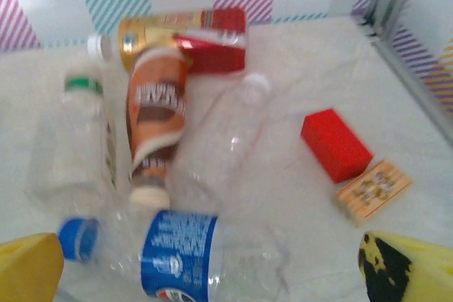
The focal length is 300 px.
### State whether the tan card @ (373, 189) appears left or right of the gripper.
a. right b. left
a. right

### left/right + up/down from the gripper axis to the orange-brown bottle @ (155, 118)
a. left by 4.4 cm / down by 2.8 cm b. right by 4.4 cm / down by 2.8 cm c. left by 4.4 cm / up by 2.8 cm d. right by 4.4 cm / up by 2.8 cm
a. left by 4.4 cm / down by 2.8 cm

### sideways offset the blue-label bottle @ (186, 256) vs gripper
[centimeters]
left by 1.3 cm

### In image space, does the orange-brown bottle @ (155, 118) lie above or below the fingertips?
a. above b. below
a. above

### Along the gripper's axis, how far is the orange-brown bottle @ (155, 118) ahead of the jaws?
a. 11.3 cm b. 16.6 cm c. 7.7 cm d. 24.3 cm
b. 16.6 cm

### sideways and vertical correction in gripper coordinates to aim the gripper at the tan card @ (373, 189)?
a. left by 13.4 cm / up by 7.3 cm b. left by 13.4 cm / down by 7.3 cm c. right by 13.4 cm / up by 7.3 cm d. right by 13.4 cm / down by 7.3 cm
d. right by 13.4 cm / down by 7.3 cm

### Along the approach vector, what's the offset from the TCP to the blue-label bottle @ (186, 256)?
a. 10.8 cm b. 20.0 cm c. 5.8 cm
c. 5.8 cm

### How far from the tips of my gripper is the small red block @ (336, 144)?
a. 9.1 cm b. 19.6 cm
b. 19.6 cm

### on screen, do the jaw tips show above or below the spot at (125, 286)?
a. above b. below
a. above

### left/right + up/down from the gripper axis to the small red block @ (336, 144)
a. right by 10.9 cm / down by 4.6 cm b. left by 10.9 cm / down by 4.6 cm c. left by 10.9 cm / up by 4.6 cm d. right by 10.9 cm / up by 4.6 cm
a. right by 10.9 cm / down by 4.6 cm

